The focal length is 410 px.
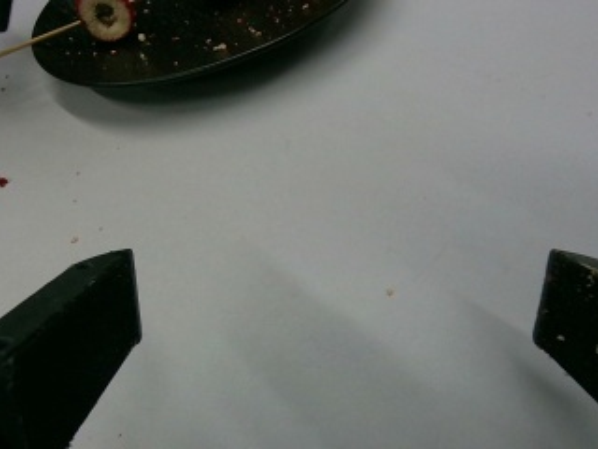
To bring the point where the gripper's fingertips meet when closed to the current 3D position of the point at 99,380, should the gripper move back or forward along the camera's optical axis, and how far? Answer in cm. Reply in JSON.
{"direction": "back", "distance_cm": 4.1}

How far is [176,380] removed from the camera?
4.74 inches

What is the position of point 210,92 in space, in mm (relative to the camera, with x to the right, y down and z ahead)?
(-45, -66, 204)

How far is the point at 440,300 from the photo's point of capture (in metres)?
0.119

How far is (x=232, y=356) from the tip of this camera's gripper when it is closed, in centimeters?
4.3

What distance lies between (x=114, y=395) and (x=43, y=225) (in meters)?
0.089

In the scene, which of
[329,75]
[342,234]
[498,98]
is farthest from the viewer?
[329,75]

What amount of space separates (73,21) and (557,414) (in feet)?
0.994

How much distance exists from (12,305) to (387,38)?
0.201 meters

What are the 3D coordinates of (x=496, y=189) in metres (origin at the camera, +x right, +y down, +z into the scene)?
(0.067, -0.012, 0.138)

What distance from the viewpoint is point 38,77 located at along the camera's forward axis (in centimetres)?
25.0

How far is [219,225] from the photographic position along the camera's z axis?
0.152 meters

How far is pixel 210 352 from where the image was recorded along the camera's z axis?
123 mm

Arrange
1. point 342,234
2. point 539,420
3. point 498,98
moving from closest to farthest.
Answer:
point 539,420
point 342,234
point 498,98

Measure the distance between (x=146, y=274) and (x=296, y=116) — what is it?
9.1 centimetres

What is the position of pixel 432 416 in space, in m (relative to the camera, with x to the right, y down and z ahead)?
(0.034, 0.048, 0.102)

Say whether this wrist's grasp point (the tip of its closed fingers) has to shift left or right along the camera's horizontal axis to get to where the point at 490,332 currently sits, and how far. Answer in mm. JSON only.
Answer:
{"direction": "right", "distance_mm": 44}

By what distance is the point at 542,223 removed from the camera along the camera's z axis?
0.127m

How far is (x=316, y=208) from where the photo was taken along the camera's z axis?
0.148 m

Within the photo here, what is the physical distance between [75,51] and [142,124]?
70mm

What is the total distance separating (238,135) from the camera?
18.0cm

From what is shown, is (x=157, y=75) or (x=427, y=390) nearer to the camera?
(x=427, y=390)

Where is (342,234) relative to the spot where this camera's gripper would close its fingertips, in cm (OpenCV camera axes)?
(0.6, -0.5, 2.7)

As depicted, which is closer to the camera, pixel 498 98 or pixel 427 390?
pixel 427 390

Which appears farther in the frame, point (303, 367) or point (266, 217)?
point (266, 217)

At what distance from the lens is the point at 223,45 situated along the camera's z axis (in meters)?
0.197

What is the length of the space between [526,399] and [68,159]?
206mm
